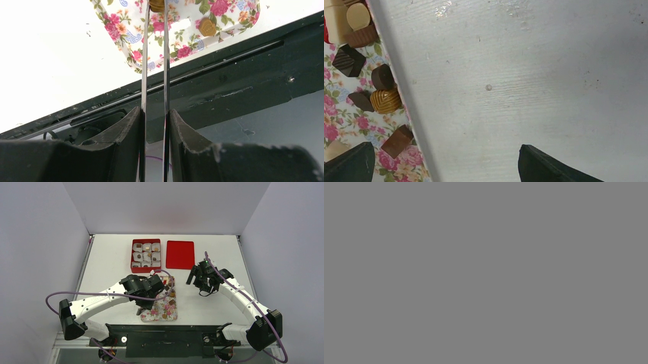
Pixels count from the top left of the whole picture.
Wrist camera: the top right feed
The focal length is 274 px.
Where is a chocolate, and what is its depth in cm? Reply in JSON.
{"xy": [349, 59], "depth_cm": 27.7}
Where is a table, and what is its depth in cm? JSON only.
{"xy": [576, 77], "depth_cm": 23.2}
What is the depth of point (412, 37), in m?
0.266
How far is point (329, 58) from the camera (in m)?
0.302
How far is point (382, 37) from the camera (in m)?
0.265
